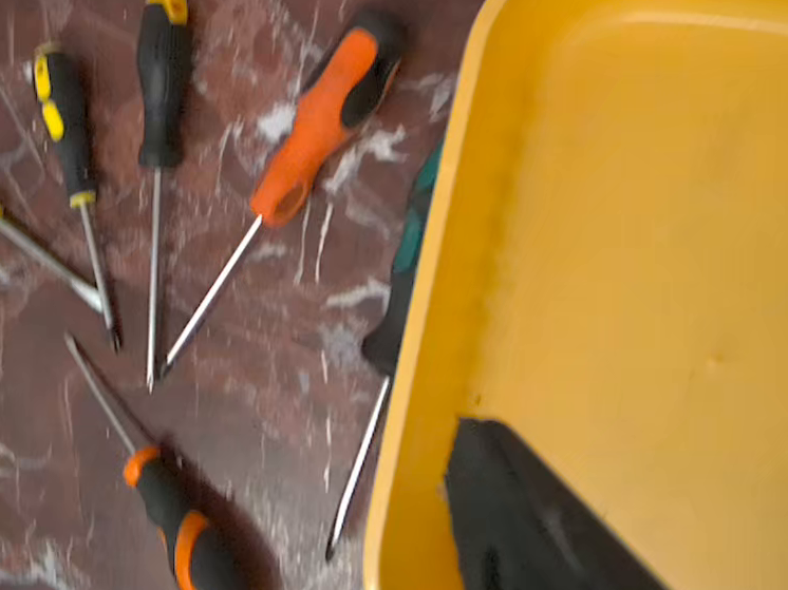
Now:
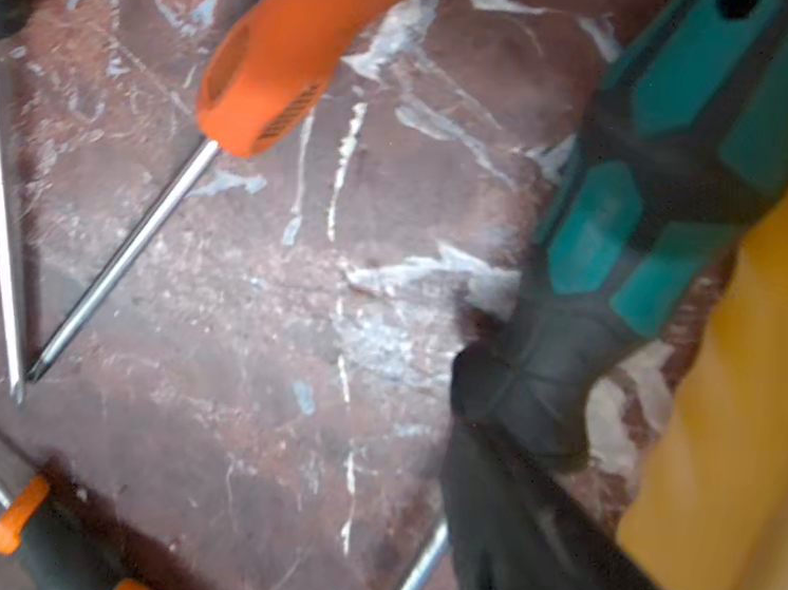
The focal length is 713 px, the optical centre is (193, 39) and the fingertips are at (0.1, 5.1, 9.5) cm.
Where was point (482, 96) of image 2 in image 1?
[384, 199]
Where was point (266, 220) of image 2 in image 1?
[286, 271]
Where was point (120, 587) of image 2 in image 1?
[188, 516]
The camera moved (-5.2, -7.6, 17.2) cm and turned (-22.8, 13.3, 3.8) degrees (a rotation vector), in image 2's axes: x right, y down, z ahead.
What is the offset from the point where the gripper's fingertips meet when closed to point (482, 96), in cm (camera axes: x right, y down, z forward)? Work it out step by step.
In image 1: (384, 199)
Lens distortion: small
Corrected for the turn = (384, 199) rotated by (22.8, -13.3, -3.8) degrees = (212, -97)
Shift in x = 212 - 482 = -270 px
Pixels from centre = 212 - 193 = 19 px
Depth = (focal length · move right - pixels from centre · move ahead) / shift = (713 · (-5.2) - 19 · 17.2) / (-270) = (-3707.6 - 326.8) / (-270) = -4034.4 / (-270) = 14.9 cm
Right of the camera = (x - centre x) · depth / focal length = (482 - 193) · 14.9 / 713 = 6.0 cm
Down from the camera = (y - centre y) · depth / focal length = (96 - 39) · 14.9 / 713 = 1.2 cm
From the fingertips = (right, down, depth) - fingertips = (6.0, 1.2, 14.9) - (0.1, 5.1, 9.5) = (5.9, -3.9, 5.4) cm
Would closing now pinch that exact spot? no
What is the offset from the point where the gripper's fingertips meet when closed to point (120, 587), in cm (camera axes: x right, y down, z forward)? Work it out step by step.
In image 1: (188, 516)
Lens distortion: small
Corrected for the turn = (188, 516) rotated by (22.8, -13.3, -3.8) degrees = (50, 187)
Shift in y = 187 - 587 = -400 px
Pixels from centre = 187 - 39 = 148 px
Depth = (focal length · move down - pixels from centre · move ahead) / shift = (713 · (-7.6) - 148 · 17.2) / (-400) = (-5418.8 - 2545.6) / (-400) = -7964.4 / (-400) = 19.9 cm
Right of the camera ≈ -2.0 cm
Down from the camera ≈ 14.3 cm
From the fingertips = (right, down, depth) - fingertips = (-2.0, 14.3, 19.9) - (0.1, 5.1, 9.5) = (-2.1, 9.2, 10.4) cm
Would closing now pinch that exact spot? no
